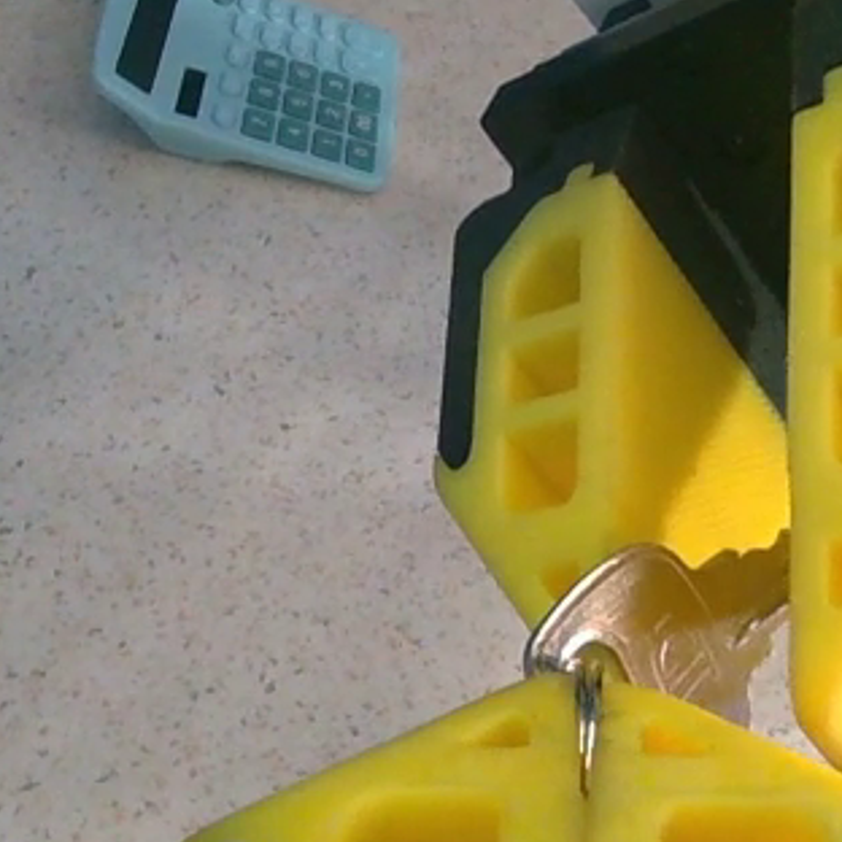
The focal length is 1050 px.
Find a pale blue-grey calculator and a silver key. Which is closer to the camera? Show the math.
Pale blue-grey calculator: at (249, 63), depth ≈ 52.6 cm
Silver key: at (657, 630), depth ≈ 10.8 cm
Compare the depths: 10.8 < 52.6
Closer to the camera: silver key
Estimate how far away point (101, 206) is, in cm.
47.8
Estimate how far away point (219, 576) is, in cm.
40.0
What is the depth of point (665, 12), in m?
0.14
